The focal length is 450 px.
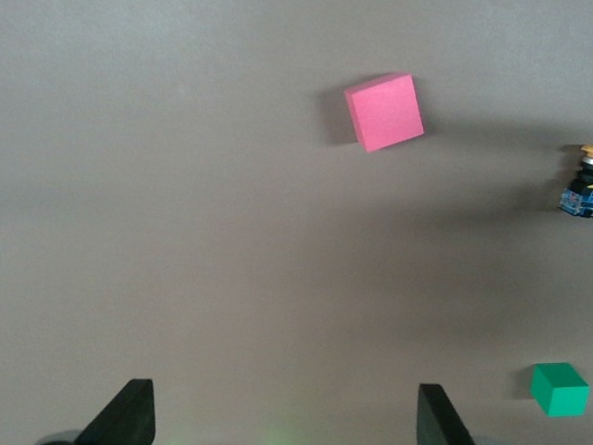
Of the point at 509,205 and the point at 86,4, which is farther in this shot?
the point at 509,205

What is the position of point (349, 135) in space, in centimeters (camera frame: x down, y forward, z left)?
(-9.6, 50.0, -5.9)

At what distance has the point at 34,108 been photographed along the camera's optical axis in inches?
19.27

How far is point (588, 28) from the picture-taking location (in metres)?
0.46

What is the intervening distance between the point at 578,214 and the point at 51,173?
601mm

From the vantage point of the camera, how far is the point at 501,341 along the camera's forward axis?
59.6cm

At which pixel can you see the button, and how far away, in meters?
(587,182), 0.490 meters

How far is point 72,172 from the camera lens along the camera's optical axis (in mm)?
513

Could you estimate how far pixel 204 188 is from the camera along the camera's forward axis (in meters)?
0.52

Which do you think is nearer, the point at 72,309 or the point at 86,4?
the point at 86,4

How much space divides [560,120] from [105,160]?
51.2 cm

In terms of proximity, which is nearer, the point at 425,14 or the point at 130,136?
the point at 425,14

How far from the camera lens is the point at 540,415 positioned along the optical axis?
2.102 feet

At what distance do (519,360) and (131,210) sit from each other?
0.55 meters

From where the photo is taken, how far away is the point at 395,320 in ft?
1.91

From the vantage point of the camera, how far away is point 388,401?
2.060ft

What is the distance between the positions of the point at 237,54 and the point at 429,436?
0.43m

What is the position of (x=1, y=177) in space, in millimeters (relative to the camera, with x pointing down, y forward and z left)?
(-50, 515, 331)
